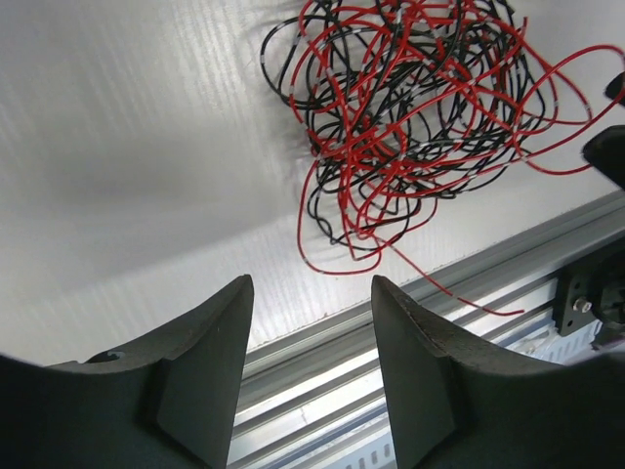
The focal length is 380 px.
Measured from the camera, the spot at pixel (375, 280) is 5.6 inches away.
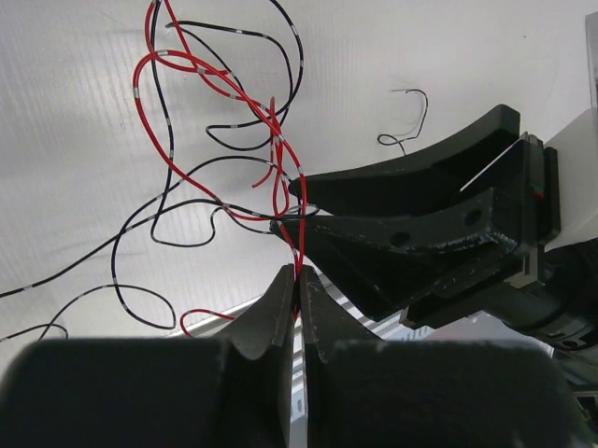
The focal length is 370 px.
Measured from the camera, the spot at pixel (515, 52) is 15.0 inches away.
